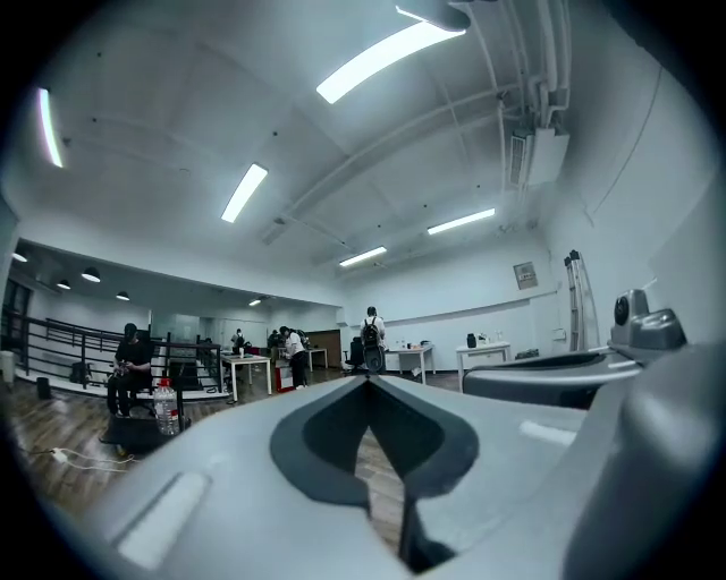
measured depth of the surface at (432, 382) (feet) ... 11.0
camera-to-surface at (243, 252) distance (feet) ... 11.5
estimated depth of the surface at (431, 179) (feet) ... 8.5
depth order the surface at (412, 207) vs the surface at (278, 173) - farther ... surface at (412, 207)
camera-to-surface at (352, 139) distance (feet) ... 6.4
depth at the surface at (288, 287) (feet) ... 14.5
